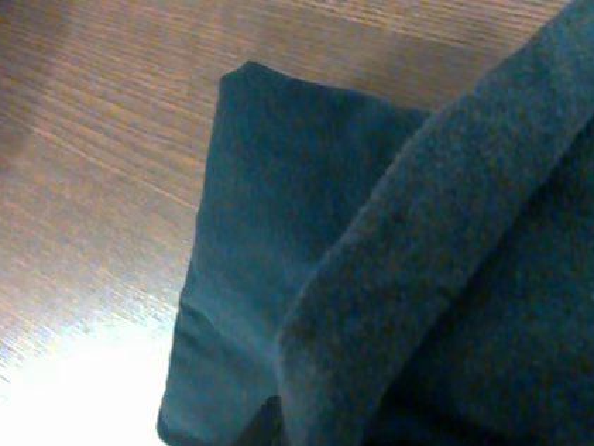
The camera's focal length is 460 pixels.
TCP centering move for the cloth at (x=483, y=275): Right 5 cm, then up 1 cm
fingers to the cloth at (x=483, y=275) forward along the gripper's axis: 5 cm
